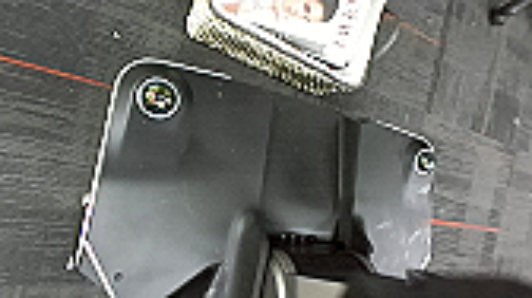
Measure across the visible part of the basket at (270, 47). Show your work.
Actual size ~ 37.4 cm
Edges: (210, 47), (372, 47)
Apparent size = 372 - 210 = 162 px
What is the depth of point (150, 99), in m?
0.371
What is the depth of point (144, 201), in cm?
37.5
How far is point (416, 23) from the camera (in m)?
0.944
